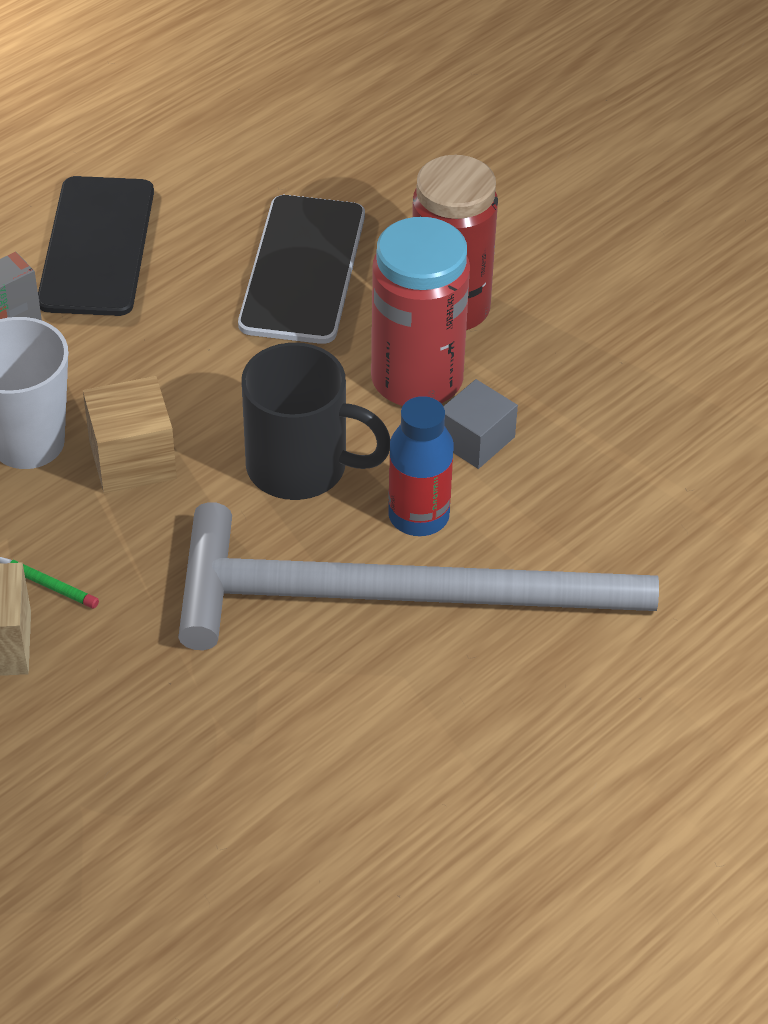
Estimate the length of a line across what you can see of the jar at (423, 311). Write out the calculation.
Physical size ≈ 6.8 cm
Edge pixels: (372, 310), (466, 312)
Apparent size = √((466 − 372)² + (312 − 310)²) = 94 px
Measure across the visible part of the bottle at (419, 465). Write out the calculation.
Physical size ≈ 4.3 cm
Edge pixels: (389, 464), (451, 467)
Apparent size = √((451 − 389)² + (467 − 464)²) = 62 px
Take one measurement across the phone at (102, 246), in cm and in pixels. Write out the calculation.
Physical size ≈ 7.7 cm
Edge pixels: (50, 237), (142, 254)
Apparent size = √((142 − 50)² + (254 − 237)²) = 94 px
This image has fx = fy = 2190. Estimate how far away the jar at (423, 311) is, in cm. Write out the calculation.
Depth = focal length × physical size / apparent size = 2190 × 6.8 / 94 = 158.4 cm
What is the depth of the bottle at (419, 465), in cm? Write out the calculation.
Depth = focal length × physical size / apparent size = 2190 × 4.3 / 62 = 151.9 cm
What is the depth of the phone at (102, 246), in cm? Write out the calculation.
Depth = focal length × physical size / apparent size = 2190 × 7.7 / 94 = 179.4 cm
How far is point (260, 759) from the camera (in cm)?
143.0
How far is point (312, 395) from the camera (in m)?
1.593
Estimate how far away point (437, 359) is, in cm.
159.5
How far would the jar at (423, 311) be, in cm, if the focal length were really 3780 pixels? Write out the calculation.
Depth = focal length × physical size / apparent size = 3780 × 6.8 / 94 = 273.4 cm
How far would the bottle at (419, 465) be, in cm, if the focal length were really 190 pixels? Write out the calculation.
Depth = focal length × physical size / apparent size = 190 × 4.3 / 62 = 13.2 cm
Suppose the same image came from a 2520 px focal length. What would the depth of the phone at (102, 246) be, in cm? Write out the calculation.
Depth = focal length × physical size / apparent size = 2520 × 7.7 / 94 = 206.4 cm
